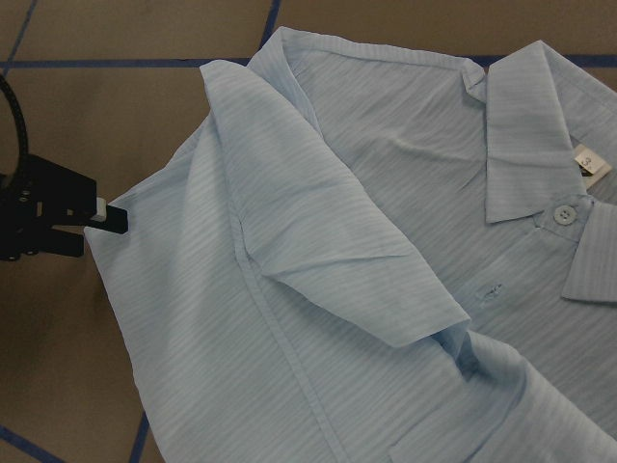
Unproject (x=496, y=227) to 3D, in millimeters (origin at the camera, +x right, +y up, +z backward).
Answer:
(122, 2, -292)

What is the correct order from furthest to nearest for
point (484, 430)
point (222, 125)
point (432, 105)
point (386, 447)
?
point (222, 125) → point (432, 105) → point (386, 447) → point (484, 430)

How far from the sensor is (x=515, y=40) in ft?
1.084

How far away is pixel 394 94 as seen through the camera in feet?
1.117

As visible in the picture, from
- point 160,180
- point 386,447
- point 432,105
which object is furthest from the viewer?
point 160,180

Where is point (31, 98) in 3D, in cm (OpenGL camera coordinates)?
(-33.2, 15.7, -53.0)

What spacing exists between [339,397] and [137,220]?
9.24 inches

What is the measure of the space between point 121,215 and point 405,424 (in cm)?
28.0

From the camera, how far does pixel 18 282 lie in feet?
1.485

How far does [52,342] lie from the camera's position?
1.358ft

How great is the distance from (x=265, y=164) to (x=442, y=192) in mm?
127

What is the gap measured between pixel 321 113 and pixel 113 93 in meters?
0.255

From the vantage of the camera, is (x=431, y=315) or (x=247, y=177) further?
(x=247, y=177)

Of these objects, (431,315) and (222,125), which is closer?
(431,315)

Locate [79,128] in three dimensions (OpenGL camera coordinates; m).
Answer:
(-0.250, 0.110, -0.483)

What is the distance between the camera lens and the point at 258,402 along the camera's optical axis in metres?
0.301

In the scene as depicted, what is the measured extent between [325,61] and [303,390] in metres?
0.259

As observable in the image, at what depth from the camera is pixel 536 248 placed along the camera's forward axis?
0.913 ft

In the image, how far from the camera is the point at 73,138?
482mm

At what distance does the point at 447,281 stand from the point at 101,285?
1.007 feet

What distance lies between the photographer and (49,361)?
40.9 cm

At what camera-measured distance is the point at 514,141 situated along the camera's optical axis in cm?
29.7

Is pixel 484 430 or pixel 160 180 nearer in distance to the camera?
pixel 484 430
